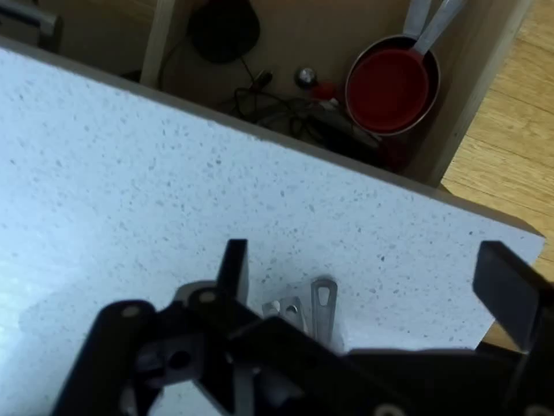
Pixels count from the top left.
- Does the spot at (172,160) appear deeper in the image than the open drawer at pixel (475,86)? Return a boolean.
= False
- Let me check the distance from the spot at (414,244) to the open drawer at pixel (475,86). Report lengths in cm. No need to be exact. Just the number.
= 14
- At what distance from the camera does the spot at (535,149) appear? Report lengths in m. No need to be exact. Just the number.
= 1.20
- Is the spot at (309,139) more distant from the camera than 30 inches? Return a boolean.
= False
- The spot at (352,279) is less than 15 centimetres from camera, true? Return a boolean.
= False
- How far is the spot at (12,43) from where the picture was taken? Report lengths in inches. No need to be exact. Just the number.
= 11
